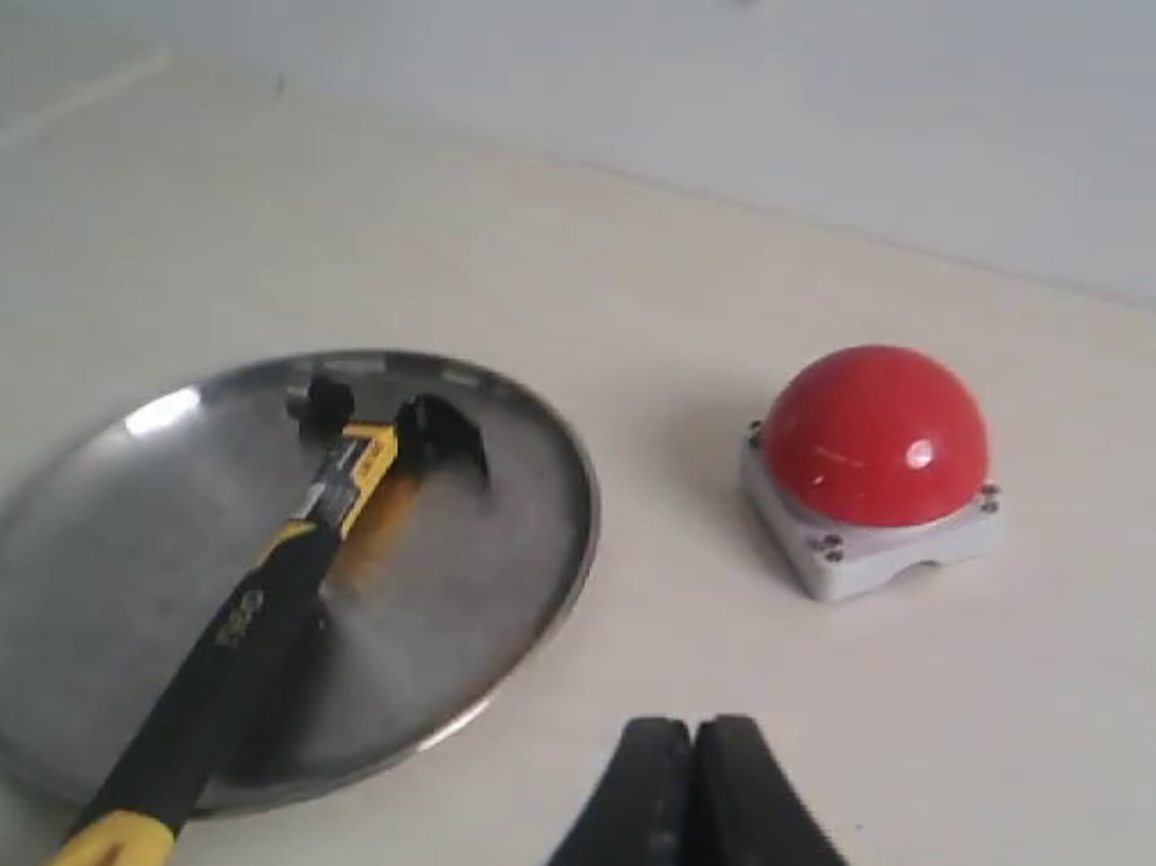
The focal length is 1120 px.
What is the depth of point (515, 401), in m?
0.54
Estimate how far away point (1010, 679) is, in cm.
42.7
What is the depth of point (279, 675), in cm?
44.2
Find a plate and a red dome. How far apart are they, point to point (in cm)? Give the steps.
Plate: at (92, 586), depth ≈ 47.7 cm
Red dome: at (876, 433), depth ≈ 43.0 cm
Difference across the image ≈ 32.8 cm
Depth difference = 47.7 − 43.0 = 4.7 cm
Distance = √(difference across the image² + depth difference²) = √(32.8² + 4.7²) = 33.1 cm
